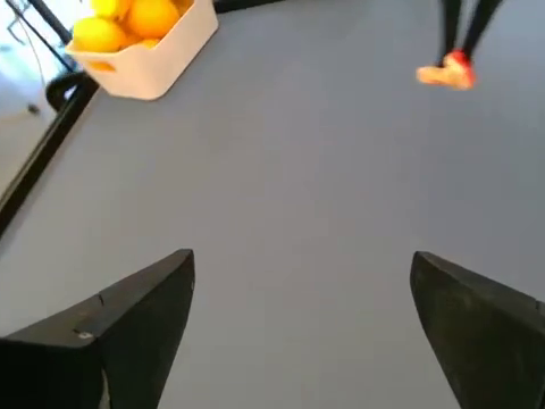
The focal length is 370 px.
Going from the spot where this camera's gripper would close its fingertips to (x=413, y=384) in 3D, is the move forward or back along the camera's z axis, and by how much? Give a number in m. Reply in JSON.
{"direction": "forward", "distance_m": 0.124}

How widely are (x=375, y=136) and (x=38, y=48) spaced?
3835 mm

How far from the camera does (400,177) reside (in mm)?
321

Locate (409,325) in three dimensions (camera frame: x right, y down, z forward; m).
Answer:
(0.095, 0.084, 0.254)

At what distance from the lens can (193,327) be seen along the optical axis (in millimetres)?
302

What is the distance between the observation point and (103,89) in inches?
22.66

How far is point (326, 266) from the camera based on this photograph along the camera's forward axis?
0.297 metres

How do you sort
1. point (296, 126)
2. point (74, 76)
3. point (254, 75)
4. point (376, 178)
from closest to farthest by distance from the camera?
point (376, 178) → point (296, 126) → point (254, 75) → point (74, 76)

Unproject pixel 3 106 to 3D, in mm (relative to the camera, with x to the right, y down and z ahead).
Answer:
(-2103, -769, 2835)

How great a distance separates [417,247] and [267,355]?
0.460ft

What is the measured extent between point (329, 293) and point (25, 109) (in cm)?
315.1

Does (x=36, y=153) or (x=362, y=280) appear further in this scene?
(x=36, y=153)

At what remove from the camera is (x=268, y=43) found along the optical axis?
0.502 meters

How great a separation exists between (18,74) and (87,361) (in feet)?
12.619

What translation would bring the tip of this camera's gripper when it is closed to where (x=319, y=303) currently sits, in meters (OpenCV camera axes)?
(0.027, 0.056, 0.172)

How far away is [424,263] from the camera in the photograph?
0.102 meters

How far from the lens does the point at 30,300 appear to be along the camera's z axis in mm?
377

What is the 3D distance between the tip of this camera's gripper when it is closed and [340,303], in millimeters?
181

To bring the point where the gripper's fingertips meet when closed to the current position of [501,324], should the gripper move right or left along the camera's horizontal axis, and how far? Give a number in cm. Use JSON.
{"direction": "right", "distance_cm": 3.5}

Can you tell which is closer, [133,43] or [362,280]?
[362,280]

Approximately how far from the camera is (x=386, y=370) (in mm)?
243

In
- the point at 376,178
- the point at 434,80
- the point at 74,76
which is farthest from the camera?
the point at 74,76

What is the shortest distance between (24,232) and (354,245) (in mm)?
397

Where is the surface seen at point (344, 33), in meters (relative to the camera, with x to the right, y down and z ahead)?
(0.090, -0.214, 0.462)

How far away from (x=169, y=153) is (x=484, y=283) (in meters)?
0.401

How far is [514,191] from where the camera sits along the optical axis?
28.4 cm
